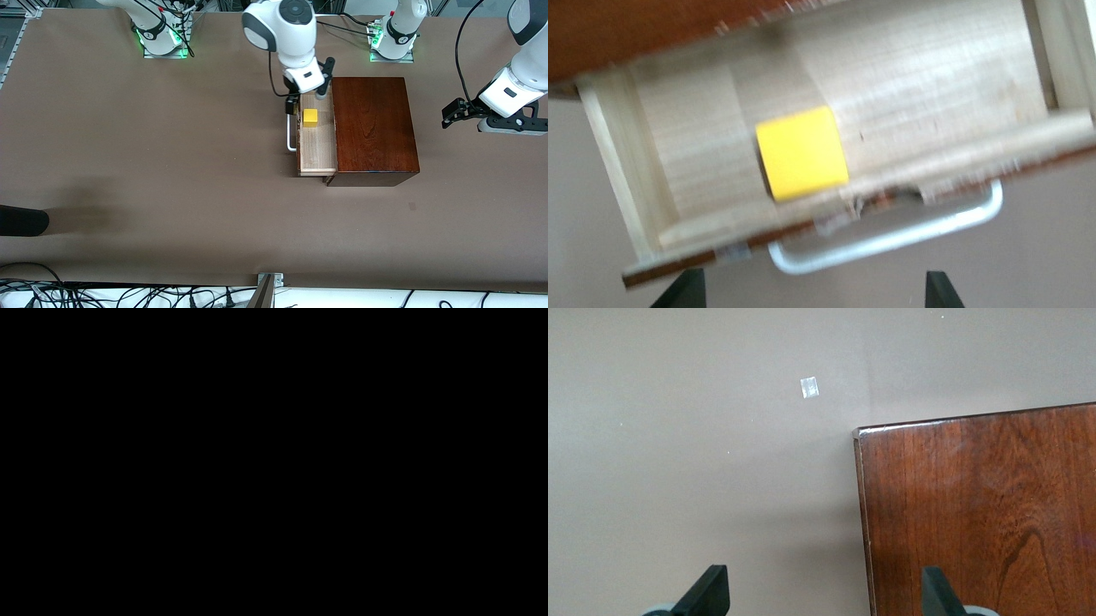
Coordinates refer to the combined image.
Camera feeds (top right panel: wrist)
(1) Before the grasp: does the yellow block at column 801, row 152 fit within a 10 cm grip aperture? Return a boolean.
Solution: true
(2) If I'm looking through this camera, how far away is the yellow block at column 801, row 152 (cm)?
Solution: I'd say 24.9 cm.
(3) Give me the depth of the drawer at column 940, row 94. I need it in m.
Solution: Its depth is about 0.282 m.
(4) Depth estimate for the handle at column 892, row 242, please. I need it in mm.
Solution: About 270 mm.
